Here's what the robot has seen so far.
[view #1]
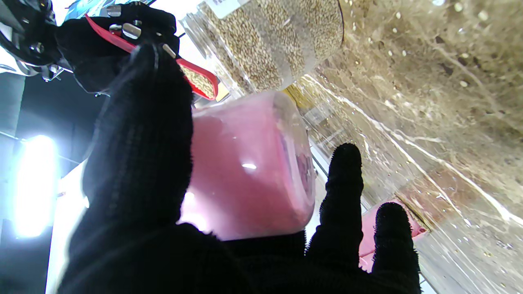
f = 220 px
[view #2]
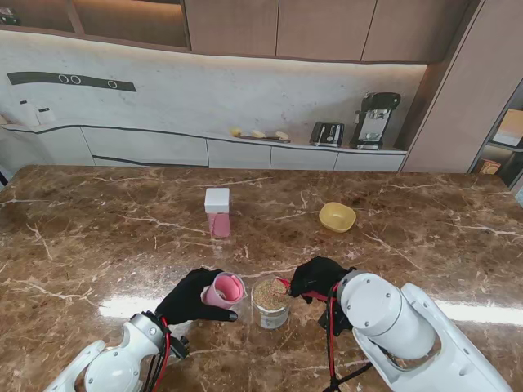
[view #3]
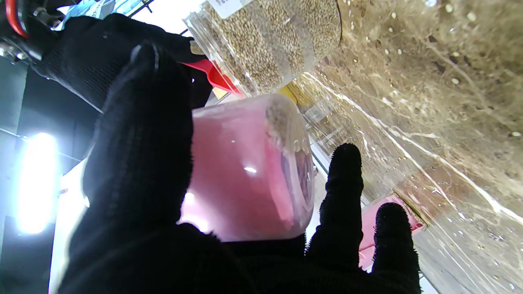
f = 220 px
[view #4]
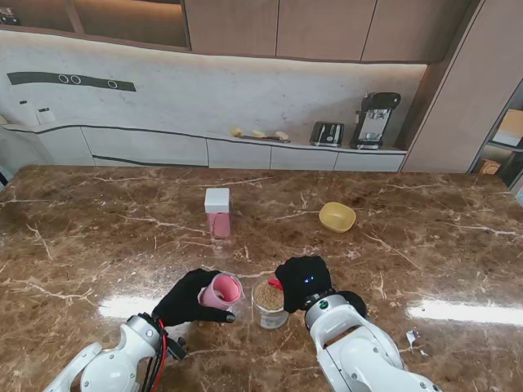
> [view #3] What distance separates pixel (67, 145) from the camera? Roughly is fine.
Looks like 2302 mm.
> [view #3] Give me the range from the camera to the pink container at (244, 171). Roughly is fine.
Looks like 82 mm.
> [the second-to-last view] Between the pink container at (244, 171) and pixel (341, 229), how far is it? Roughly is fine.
Around 69 mm, point to point.
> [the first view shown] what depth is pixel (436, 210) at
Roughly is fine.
The camera is 202 mm from pixel (436, 210).
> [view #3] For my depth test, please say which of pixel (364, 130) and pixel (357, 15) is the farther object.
Probably pixel (364, 130).
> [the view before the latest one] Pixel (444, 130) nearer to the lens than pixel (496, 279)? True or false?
true
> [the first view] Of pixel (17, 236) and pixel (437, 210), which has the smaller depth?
Pixel (437, 210).
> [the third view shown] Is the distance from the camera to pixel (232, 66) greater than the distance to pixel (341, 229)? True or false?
true
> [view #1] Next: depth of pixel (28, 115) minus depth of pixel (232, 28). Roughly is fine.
About 2068 mm.
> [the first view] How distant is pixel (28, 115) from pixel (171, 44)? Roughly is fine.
Somewhere around 3014 mm.
